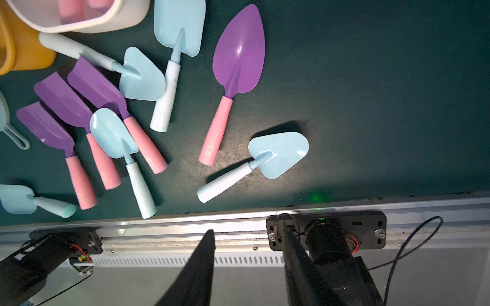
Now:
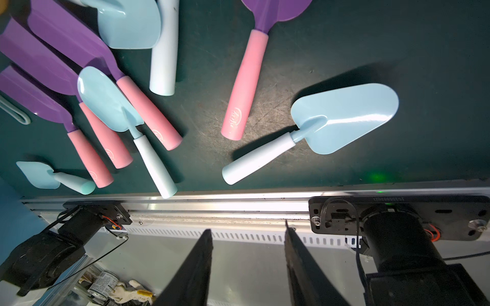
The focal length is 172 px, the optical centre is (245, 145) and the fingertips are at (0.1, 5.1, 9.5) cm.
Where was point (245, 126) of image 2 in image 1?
[217, 156]
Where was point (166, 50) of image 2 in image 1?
[166, 102]
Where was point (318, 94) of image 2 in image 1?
[264, 136]
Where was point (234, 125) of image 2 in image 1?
[208, 154]
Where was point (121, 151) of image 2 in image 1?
[113, 174]
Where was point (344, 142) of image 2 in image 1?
[284, 170]
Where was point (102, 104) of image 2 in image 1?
[105, 135]
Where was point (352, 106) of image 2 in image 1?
[284, 145]
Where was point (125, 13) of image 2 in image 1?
[141, 78]
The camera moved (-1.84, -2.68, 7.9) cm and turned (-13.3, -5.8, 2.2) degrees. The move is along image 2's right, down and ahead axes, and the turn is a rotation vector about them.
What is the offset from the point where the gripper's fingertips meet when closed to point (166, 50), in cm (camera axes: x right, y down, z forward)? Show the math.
Same point in image 1: (166, 102)
Lens distortion: small
Without the rotation = (166, 102) rotated by (13.3, 5.8, -2.2) degrees = (178, 62)
Shift in x = 178 − 166 = 12 px
Pixels from centre = 178 − 245 = -67 px
Depth = (focal length × move right − pixels from centre × move ahead) ÷ shift = (172 × (-1.84) − (-67) × 7.9) ÷ 12 = (-316.48 − (-529.3)) ÷ 12 = 212.82 ÷ 12 = 17.7 cm
Right of the camera ≈ -8.1 cm
Down from the camera ≈ -9.0 cm
Offset = (right, down, depth) − fingertips = (-8.1, -9.0, 17.7) − (0.1, 5.1, 9.5) = (-8.2, -14.1, 8.2) cm
Would the fingertips close on that exact spot? no
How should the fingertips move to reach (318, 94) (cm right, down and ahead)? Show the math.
Same point in image 1: (264, 136)
Lens distortion: small
Without the rotation = (264, 136) rotated by (13.3, 5.8, -2.2) degrees = (282, 93)
Shift in x = 282 − 318 = -36 px
Pixels from centre = 282 − 245 = 37 px
Depth = (focal length × move right − pixels from centre × move ahead) ÷ shift = (172 × (-1.84) − 37 × 7.9) ÷ (-36) = (-316.48 − 292.3) ÷ (-36) = -608.78 ÷ (-36) = 16.9 cm
Right of the camera ≈ 7.2 cm
Down from the camera ≈ -4.6 cm
Offset = (right, down, depth) − fingertips = (7.2, -4.6, 16.9) − (0.1, 5.1, 9.5) = (7.1, -9.7, 7.4) cm
Would the fingertips close on that exact spot? no
